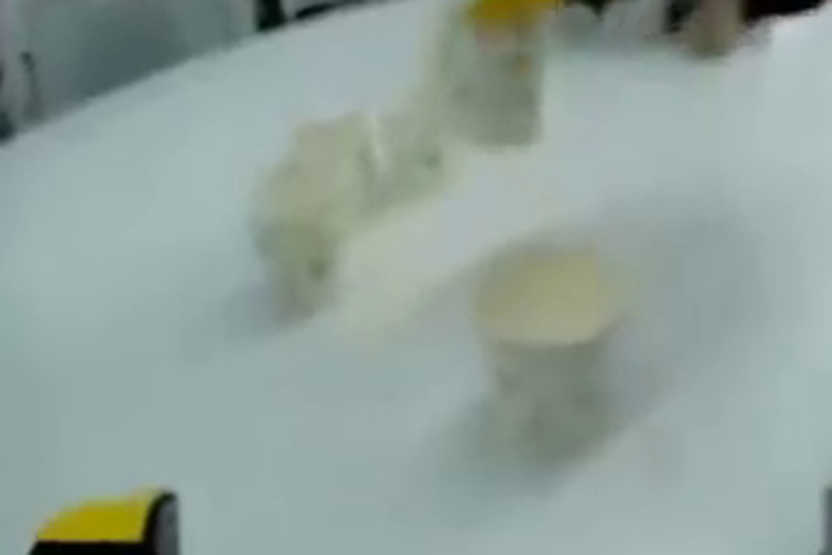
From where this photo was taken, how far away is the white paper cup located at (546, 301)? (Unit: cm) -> 26.2cm
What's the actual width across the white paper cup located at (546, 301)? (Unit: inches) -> 2.1in
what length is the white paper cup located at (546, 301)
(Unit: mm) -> 107mm
